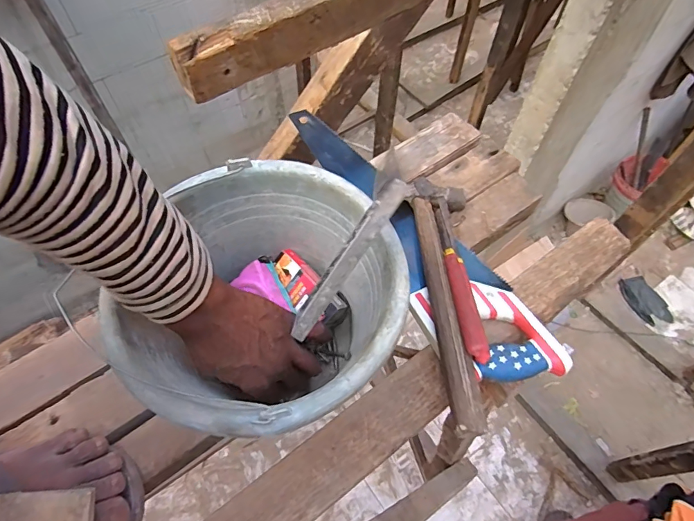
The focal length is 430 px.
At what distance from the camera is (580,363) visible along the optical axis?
76.98 inches

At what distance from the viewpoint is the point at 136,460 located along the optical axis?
16.79 inches

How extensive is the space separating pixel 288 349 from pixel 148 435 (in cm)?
18.4

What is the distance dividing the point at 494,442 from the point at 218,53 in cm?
187.2

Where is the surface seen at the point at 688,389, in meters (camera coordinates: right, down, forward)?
(1.511, 0.569, 1.912)

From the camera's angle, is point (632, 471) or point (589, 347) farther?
point (589, 347)

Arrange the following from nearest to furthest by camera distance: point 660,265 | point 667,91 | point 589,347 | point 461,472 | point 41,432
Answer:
point 41,432 < point 461,472 < point 667,91 < point 589,347 < point 660,265

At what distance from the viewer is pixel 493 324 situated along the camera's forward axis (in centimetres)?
49.5

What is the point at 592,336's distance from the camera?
203.4 centimetres

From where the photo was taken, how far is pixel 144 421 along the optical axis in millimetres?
453

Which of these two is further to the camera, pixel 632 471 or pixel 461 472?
pixel 632 471

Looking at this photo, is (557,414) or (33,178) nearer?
(33,178)

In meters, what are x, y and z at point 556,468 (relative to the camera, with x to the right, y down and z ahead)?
(0.867, 0.862, 1.786)

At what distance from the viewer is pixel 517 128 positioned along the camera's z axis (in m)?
1.43

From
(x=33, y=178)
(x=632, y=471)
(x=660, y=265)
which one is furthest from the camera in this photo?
(x=660, y=265)

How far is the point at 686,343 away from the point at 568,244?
203.2 cm

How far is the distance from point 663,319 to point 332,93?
211.4cm

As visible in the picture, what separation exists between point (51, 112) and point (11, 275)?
91.57 inches

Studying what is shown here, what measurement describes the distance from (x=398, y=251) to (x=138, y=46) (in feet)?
6.20

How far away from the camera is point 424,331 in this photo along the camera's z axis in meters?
0.47

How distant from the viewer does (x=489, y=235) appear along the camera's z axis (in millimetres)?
568

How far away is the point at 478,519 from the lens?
5.475ft

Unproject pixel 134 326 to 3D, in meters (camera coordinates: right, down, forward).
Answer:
(-0.174, 0.054, 0.353)
